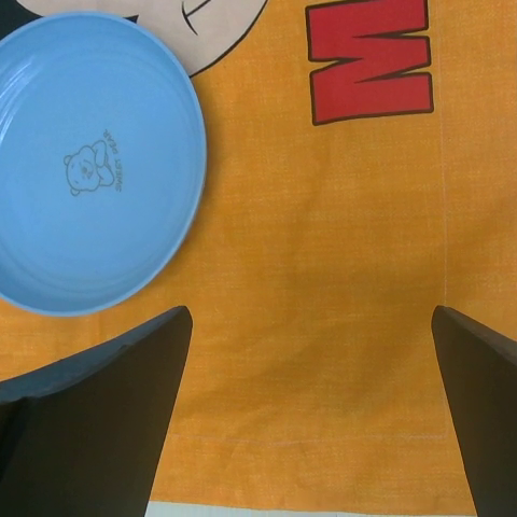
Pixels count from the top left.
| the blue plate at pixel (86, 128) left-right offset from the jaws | left: 156 mm |
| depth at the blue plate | 292 mm |
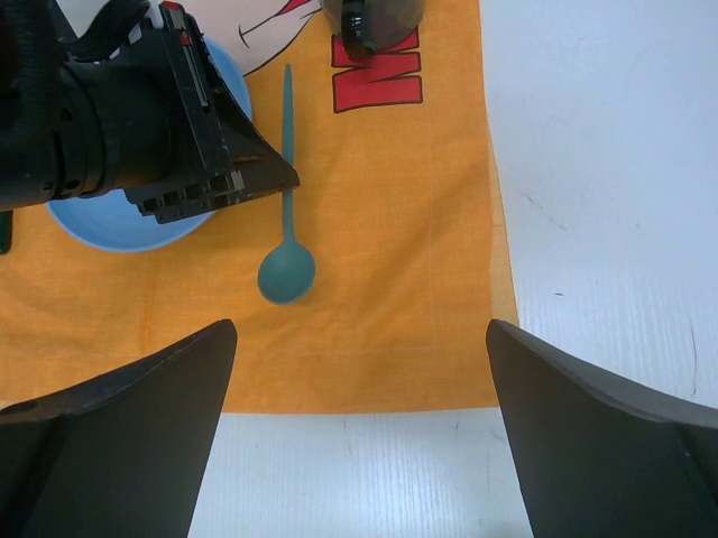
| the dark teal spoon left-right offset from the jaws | left: 49 mm |
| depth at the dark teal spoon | 302 mm |
